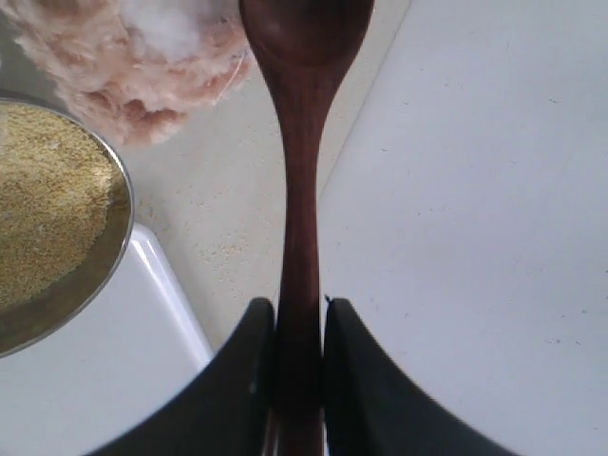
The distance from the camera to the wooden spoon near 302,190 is 11.1 cm.
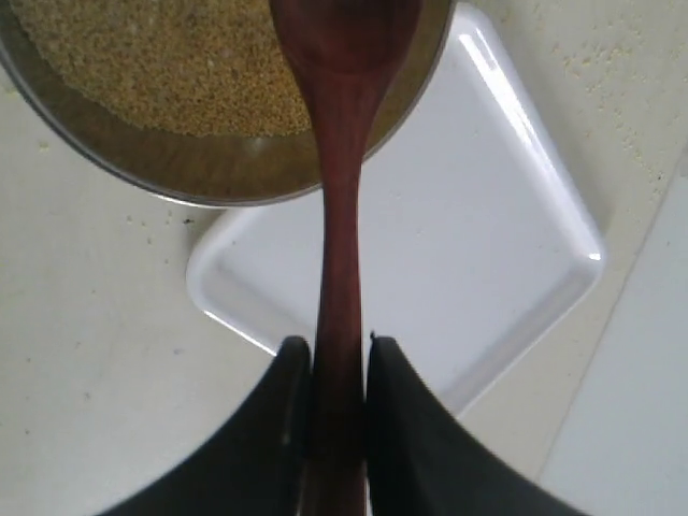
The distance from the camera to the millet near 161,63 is 17.8 cm.
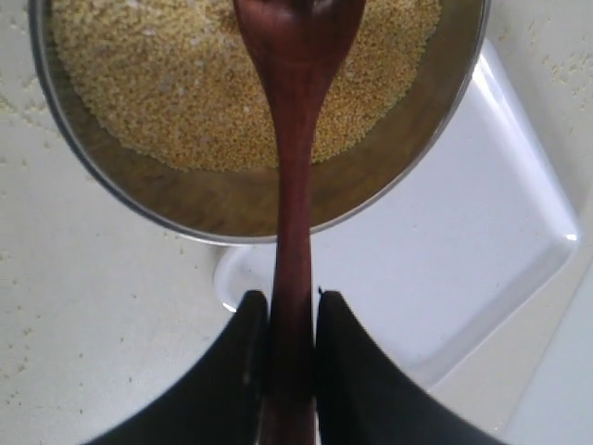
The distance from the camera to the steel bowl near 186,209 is 15.8 cm.
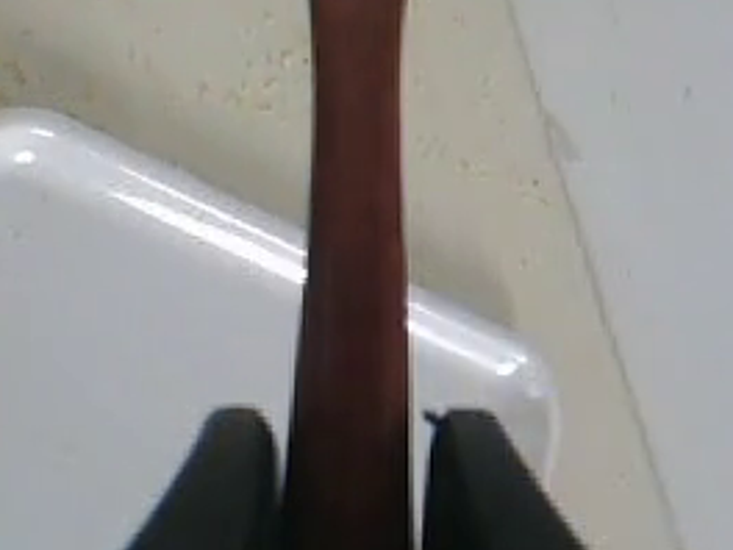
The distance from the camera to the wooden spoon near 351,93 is 11.0 cm.
